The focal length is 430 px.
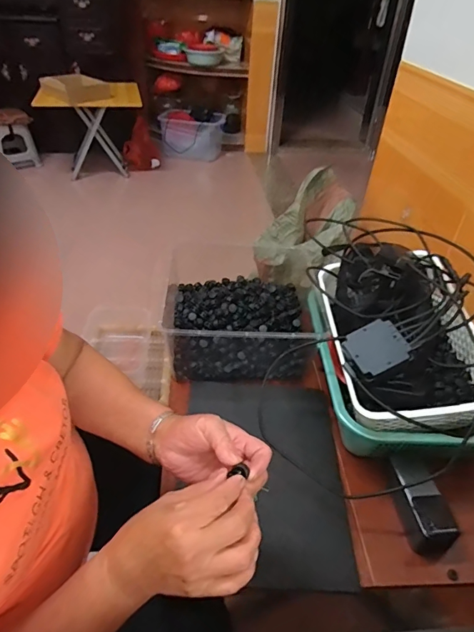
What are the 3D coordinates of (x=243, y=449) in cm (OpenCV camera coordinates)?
(0.6, 14.2, 46.4)

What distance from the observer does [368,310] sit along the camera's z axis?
2.315ft

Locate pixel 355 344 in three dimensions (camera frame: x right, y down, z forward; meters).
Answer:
(0.175, 0.043, 0.641)

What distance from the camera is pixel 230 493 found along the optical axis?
0.390 meters

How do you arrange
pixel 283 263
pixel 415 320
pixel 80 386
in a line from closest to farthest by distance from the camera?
1. pixel 80 386
2. pixel 415 320
3. pixel 283 263

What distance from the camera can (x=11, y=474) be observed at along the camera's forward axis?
378mm

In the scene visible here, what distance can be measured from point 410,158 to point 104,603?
3.547 ft

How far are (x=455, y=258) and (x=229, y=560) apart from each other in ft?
2.513

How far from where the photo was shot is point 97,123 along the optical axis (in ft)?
8.488

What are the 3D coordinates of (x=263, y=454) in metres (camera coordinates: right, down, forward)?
(0.028, 0.144, 0.450)

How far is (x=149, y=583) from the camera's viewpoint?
375mm

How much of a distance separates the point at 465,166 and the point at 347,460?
0.606m

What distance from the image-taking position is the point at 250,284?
3.085ft

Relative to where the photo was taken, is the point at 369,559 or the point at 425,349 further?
the point at 425,349

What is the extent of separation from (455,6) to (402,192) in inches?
15.60

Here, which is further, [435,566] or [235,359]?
[235,359]

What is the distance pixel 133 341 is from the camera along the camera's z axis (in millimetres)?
1178

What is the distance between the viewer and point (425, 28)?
982 mm

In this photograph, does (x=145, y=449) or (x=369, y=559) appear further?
(x=369, y=559)

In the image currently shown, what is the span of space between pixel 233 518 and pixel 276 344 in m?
0.486

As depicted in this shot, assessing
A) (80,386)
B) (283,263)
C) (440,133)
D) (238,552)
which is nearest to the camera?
(238,552)

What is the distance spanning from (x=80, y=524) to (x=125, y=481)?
0.402 ft

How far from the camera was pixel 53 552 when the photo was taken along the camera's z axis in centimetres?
46.4
